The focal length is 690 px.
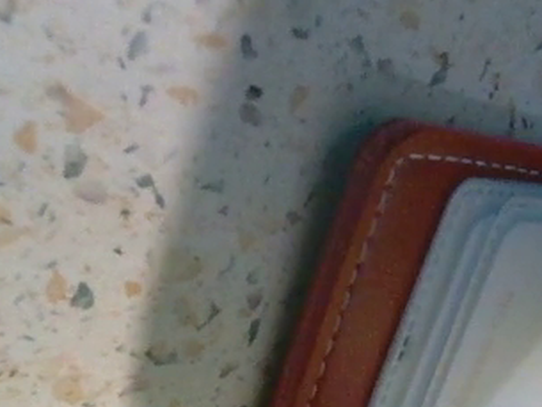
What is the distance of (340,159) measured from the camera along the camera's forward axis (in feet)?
0.241

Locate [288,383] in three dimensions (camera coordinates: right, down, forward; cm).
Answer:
(0.2, 2.0, 7.7)

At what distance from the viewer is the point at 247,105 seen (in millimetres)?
64

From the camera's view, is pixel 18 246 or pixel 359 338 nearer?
pixel 18 246

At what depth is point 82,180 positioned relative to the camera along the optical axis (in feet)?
0.190

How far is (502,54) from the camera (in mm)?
82

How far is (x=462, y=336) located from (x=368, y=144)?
0.103 ft

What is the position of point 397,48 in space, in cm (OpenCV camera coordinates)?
(1.3, -1.6, 7.2)

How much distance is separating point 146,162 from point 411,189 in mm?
28

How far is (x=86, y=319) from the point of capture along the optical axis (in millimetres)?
63

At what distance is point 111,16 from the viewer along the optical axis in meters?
0.054

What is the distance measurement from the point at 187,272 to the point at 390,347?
0.090ft

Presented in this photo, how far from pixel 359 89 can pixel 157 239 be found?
0.025m

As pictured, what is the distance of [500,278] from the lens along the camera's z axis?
0.287 ft

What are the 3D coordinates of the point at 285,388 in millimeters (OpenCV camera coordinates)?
(2, 21, 78)

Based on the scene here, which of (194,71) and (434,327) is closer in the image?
(194,71)

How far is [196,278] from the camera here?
0.068 meters

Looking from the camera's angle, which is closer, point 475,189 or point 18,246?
point 18,246

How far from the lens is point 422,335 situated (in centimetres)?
8.2
